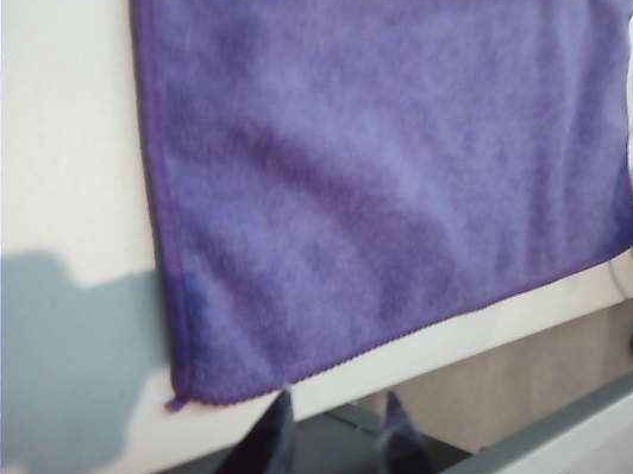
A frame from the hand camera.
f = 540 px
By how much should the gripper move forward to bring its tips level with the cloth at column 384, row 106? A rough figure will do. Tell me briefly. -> Approx. 5 inches.
